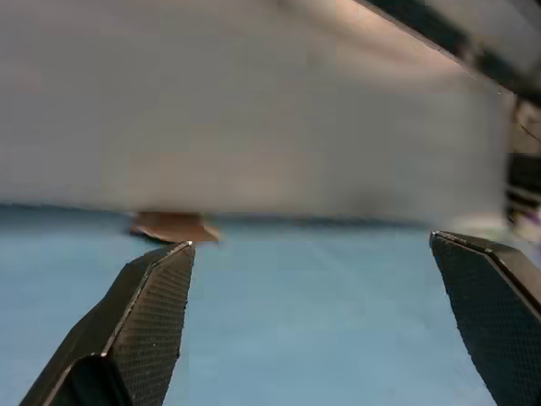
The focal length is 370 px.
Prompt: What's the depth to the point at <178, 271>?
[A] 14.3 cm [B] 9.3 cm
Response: B

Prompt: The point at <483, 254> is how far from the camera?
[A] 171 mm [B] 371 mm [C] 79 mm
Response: C

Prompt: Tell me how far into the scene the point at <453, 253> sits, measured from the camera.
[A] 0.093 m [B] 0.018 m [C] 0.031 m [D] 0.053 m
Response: A

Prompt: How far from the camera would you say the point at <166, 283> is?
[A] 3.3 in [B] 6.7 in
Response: A

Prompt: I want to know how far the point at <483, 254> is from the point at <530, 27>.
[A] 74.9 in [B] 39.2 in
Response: B

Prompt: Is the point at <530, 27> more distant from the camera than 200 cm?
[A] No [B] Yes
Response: A

